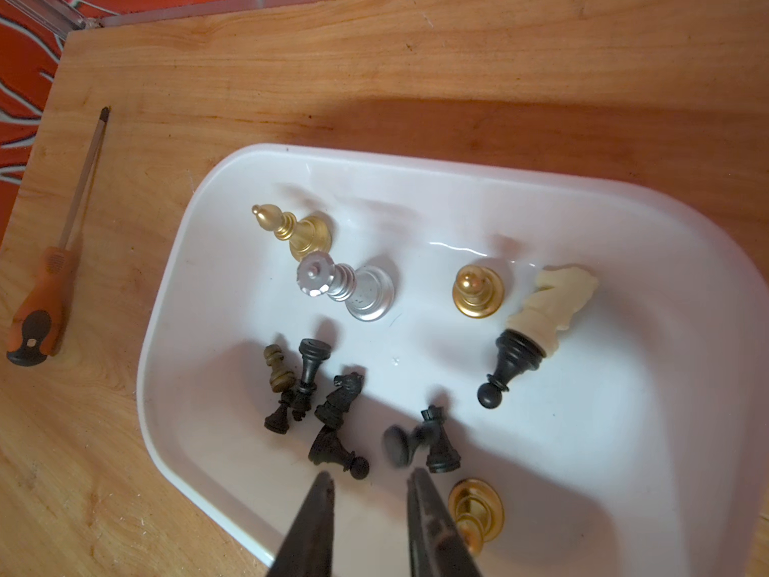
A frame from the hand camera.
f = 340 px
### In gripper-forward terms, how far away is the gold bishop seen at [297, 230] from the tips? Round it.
Roughly 14 cm

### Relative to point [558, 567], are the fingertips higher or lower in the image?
Higher

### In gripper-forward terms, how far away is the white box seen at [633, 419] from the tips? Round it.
Roughly 5 cm

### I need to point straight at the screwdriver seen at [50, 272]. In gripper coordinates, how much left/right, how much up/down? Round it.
33 cm left, 4 cm down

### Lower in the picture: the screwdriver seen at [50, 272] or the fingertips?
The fingertips

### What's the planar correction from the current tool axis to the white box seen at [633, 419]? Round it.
11 cm right, 2 cm down

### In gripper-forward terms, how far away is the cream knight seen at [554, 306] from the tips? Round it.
Roughly 7 cm

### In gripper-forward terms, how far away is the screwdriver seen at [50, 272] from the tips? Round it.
Roughly 25 cm

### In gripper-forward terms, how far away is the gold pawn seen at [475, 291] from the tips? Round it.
Roughly 8 cm

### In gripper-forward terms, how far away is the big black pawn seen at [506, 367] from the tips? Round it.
Roughly 6 cm

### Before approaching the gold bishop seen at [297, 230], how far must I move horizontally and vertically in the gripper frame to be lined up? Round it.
5 cm left, 3 cm up

